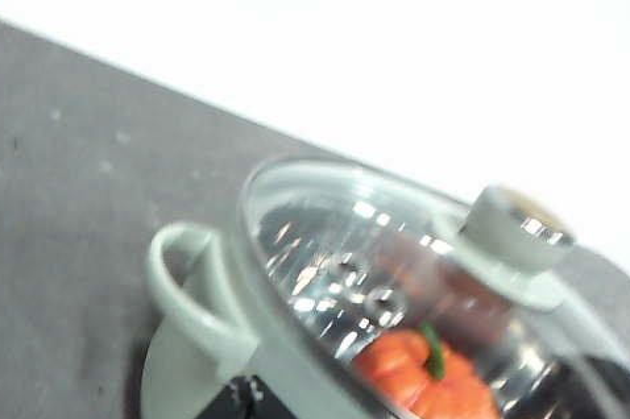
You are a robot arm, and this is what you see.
Does the direction the gripper faces take it within 51 millimeters of the lid at (434,340)? Yes or no? No
Where along the depth axis is the lid at (434,340), counting from the camera (millimetres)? Roughly is fine. 311 millimeters
Forward gap along the gripper's axis between gripper tips and the orange pumpkin at (427,385) (millimetres)? Roughly is fine. 145 millimeters
Which way must you shift to be aligned with the orange pumpkin at (427,385): left or right? Right
